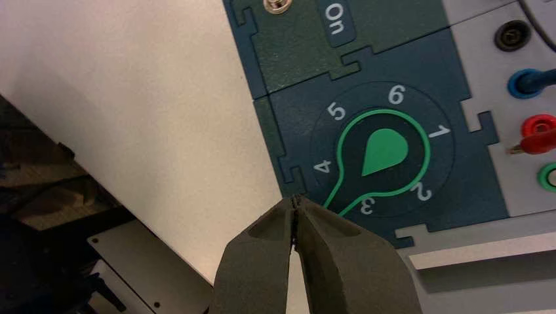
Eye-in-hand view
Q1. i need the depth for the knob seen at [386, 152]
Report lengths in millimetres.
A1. Approx. 132mm.

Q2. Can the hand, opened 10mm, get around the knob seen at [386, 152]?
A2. No.

